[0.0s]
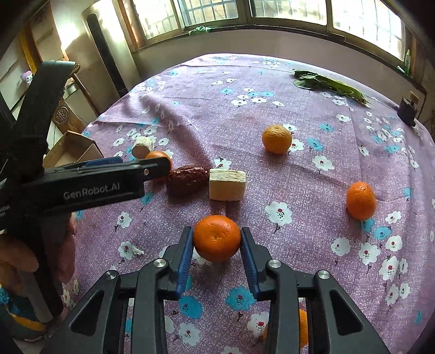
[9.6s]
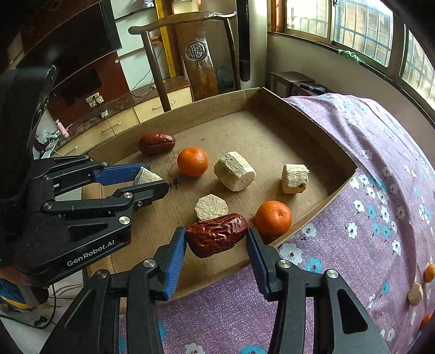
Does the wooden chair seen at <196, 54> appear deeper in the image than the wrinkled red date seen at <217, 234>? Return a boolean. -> True
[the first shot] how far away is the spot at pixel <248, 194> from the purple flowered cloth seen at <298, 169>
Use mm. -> 64 mm
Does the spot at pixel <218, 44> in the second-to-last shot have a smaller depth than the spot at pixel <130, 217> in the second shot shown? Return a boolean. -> False
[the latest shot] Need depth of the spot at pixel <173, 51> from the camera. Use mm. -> 1283 mm
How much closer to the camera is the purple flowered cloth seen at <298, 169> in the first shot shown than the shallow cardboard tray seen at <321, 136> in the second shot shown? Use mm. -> 25 mm
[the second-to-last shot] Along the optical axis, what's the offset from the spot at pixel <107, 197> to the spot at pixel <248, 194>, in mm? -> 72 mm
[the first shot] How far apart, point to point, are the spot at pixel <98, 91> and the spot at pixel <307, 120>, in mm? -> 2263 mm
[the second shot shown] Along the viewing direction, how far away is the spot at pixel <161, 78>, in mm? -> 530 mm
